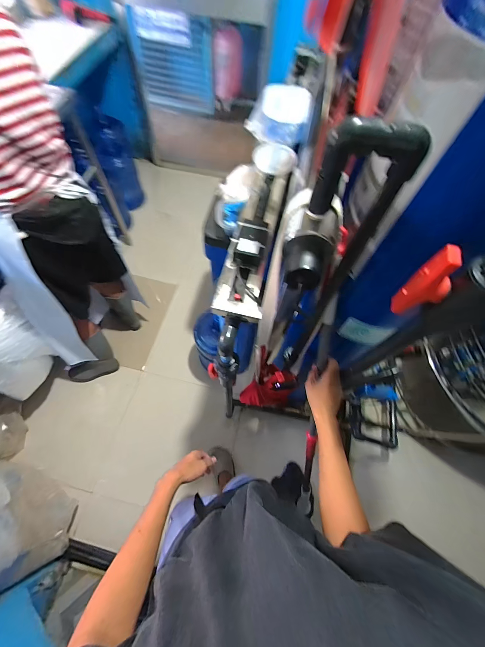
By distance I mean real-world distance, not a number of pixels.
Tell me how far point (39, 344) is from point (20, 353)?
7.8 cm

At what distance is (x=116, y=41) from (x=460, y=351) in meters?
2.322

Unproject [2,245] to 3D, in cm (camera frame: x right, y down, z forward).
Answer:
(-66.5, -21.6, 72.4)

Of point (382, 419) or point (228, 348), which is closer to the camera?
point (228, 348)

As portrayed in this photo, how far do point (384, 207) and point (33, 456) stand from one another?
168.2 cm

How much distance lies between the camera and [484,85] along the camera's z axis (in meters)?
0.223

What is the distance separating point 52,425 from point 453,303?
6.358 feet

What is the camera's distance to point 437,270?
27.5 centimetres

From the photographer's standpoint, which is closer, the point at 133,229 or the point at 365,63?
the point at 365,63

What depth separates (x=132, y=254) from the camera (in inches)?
74.36

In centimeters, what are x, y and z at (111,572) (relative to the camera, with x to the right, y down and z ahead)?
(-18.7, 35.6, 37.4)

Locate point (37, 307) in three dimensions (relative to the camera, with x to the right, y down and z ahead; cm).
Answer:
(-74.4, -5.9, 94.9)

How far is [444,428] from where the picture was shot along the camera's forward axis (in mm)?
1243

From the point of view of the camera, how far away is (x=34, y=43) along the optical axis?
1319mm

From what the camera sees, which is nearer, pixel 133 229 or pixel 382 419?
pixel 382 419

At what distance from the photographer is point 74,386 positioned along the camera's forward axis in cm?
141.3

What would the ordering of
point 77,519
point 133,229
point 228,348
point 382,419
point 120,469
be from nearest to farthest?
point 228,348 < point 77,519 < point 120,469 < point 382,419 < point 133,229

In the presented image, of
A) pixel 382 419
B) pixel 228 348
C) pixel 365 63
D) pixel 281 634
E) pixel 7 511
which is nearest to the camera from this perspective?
pixel 281 634

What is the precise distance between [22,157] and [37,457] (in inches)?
50.80

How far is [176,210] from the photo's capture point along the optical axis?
1.864 metres

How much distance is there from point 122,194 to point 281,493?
1967 millimetres

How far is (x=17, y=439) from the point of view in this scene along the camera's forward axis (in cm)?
122.3

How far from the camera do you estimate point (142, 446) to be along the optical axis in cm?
133.8
